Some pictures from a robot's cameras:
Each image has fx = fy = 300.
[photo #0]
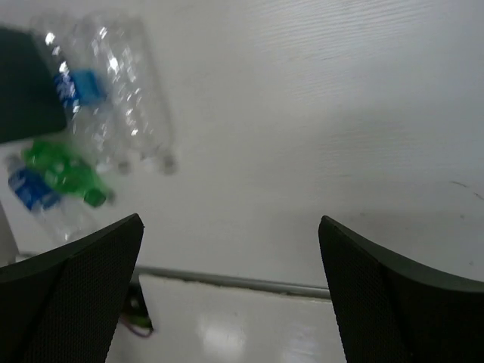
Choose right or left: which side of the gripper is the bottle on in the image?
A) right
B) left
B
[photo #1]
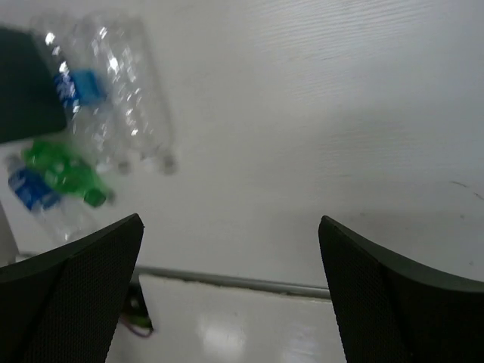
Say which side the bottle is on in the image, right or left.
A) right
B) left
B
